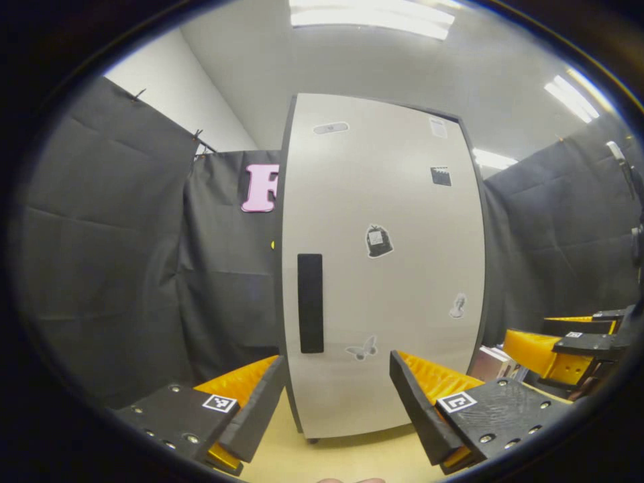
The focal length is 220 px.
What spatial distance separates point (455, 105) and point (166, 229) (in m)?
2.850

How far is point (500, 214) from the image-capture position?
1031 mm

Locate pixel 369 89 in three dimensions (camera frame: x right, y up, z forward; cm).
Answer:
(43.5, 174.9, 161.4)

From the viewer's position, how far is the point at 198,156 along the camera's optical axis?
108.9 centimetres

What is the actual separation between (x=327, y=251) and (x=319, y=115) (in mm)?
293

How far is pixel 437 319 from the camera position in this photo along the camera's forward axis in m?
0.308

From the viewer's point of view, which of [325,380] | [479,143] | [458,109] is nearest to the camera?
[325,380]

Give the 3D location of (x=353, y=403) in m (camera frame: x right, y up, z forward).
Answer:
(0.050, -0.341, 0.287)

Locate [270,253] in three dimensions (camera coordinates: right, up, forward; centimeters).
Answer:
(-25.4, -6.8, 102.2)

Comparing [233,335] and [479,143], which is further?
[479,143]

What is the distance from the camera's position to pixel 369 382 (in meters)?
0.293

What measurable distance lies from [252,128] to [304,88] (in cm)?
103.4

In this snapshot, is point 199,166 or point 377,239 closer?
point 377,239

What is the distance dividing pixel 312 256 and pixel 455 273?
25.0 centimetres

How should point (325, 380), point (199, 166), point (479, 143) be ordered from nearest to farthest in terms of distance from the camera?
point (325, 380), point (199, 166), point (479, 143)

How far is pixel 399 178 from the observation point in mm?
335

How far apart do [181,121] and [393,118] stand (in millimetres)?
1663

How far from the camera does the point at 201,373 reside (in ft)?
2.544

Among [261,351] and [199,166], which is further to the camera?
[199,166]

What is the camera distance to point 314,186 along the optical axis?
1.073 feet

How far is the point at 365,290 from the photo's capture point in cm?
31.1

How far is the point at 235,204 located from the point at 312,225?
88.8 centimetres

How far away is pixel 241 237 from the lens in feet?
3.333
